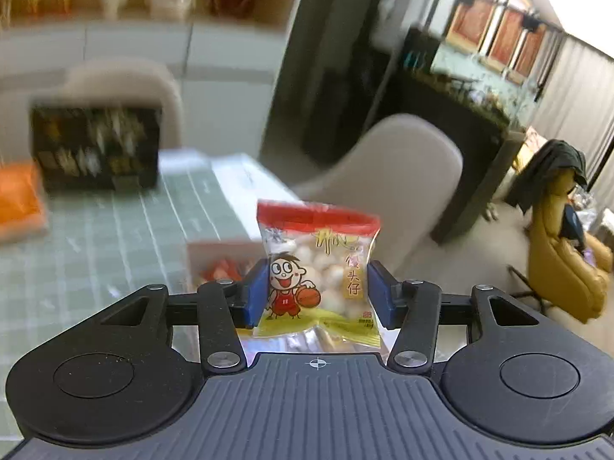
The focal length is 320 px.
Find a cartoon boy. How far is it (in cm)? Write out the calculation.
Pixel: (286, 279)
Opposite edges: (289, 314), (294, 256)
Span in the image = √((294 - 289)² + (314 - 256)²) = 58 px
Actual span ≈ 2.7 cm
Distance = focal length × actual span / span in the image = 320 × 2.7 / 58 = 14.9 cm
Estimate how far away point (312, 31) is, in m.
2.761
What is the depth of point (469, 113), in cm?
172.1
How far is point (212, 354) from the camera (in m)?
0.062
